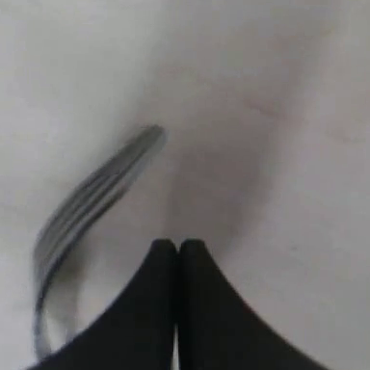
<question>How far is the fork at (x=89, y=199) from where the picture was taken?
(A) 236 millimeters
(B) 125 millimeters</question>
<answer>B</answer>
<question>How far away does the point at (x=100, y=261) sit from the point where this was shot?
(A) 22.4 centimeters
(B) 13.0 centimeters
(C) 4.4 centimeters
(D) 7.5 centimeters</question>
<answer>B</answer>
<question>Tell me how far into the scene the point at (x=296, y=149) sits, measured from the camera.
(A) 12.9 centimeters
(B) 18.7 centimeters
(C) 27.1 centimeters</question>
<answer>A</answer>
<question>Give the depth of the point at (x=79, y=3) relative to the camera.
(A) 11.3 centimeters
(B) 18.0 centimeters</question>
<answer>A</answer>
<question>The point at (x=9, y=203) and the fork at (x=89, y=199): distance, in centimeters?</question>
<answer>2.1 centimeters</answer>
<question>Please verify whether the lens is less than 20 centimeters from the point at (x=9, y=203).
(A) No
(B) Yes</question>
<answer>B</answer>
